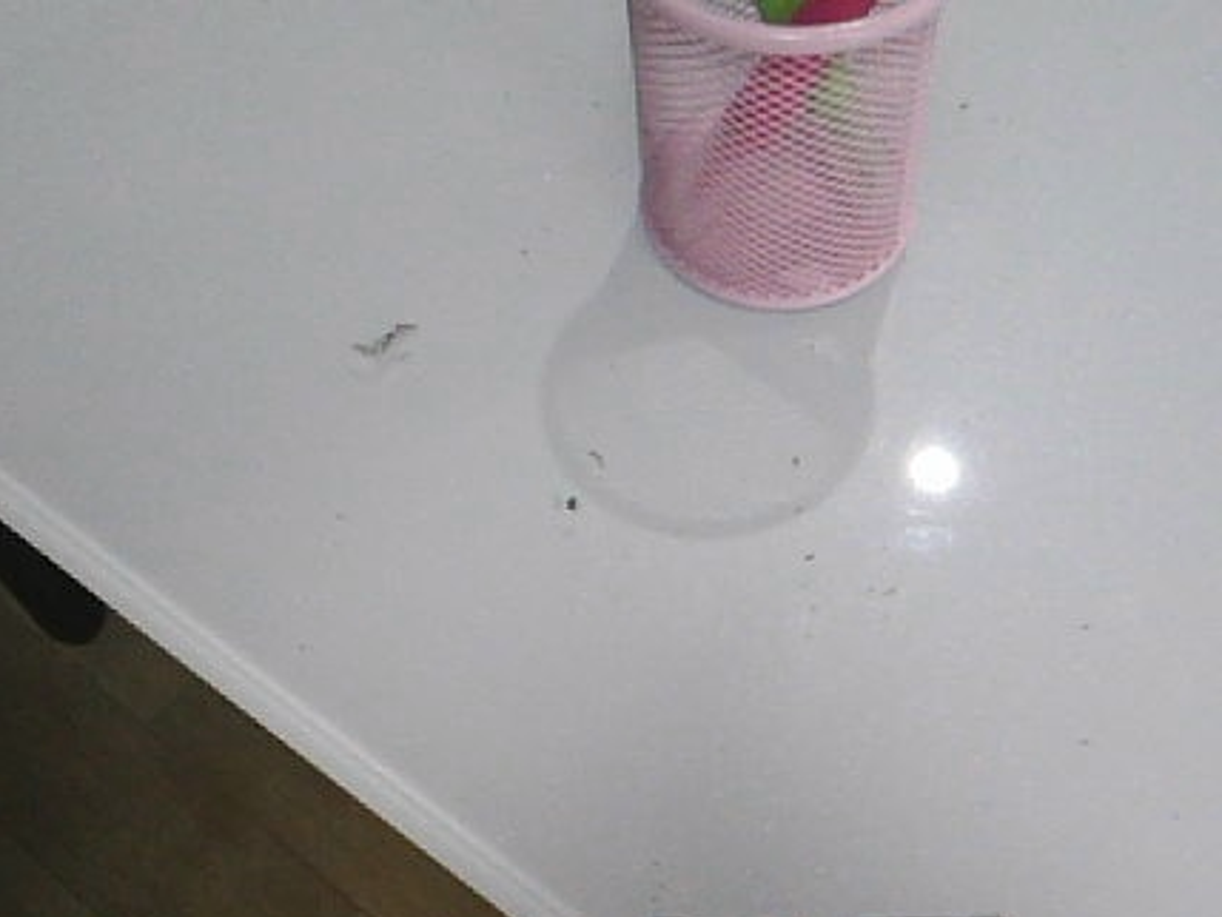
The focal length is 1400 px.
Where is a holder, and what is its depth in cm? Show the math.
Location: (779, 155)
Edges: (639, 155), (912, 155)
Size in pixels = 912 - 639 = 273 px
True size ≈ 7.3 cm
Distance from the camera = focal length * true size / size in pixels = 1400 * 7.3 / 273 = 37.4 cm
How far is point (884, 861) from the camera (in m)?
0.338
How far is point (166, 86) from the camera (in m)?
0.431
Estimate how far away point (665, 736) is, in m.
0.349
